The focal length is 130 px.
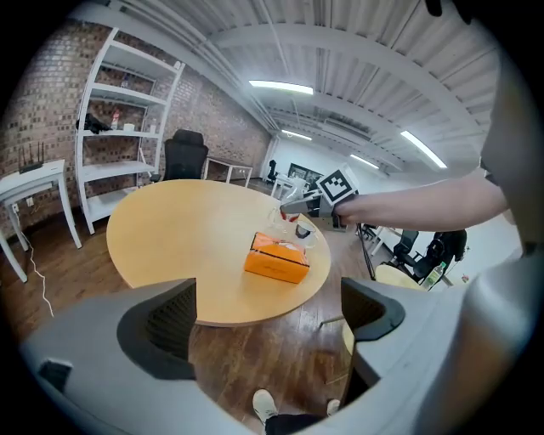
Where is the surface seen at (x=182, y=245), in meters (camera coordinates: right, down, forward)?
(-0.241, 0.081, 0.304)

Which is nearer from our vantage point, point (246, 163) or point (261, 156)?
point (246, 163)

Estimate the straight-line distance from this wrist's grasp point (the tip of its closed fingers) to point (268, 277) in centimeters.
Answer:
23.1

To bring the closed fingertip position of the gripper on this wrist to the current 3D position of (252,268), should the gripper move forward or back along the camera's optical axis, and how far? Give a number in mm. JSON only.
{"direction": "forward", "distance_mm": 193}

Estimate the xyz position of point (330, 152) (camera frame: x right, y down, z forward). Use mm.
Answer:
(2552, -2786, 5003)

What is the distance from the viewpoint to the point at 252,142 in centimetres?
451.8

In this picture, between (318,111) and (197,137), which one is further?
(318,111)

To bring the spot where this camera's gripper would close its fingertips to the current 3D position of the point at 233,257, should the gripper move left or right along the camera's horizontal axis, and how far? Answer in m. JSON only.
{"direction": "left", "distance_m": 0.113}

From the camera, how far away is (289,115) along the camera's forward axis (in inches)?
147.81

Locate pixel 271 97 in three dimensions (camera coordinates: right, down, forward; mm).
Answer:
(0, -3484, 2971)

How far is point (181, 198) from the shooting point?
538 millimetres

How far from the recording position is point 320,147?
5.06 m

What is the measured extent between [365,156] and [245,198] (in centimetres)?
616.0

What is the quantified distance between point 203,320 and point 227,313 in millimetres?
46

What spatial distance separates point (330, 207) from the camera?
27.7cm

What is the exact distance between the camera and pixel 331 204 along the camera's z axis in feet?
0.88

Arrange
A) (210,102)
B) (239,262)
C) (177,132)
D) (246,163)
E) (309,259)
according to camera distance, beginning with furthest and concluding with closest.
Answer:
(246,163), (210,102), (177,132), (309,259), (239,262)

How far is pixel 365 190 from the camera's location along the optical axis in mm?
5047

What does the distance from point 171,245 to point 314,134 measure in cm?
626.9

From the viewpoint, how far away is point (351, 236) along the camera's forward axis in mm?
3229

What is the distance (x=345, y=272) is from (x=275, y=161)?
5566 millimetres

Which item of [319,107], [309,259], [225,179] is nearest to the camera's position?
[309,259]

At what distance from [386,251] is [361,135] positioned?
11.609 feet

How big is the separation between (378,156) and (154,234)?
552.7 centimetres

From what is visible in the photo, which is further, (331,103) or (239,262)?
(331,103)

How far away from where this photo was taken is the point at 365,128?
2.76 metres

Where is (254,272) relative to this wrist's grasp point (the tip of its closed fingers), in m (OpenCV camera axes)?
(-0.051, 0.088, 0.199)
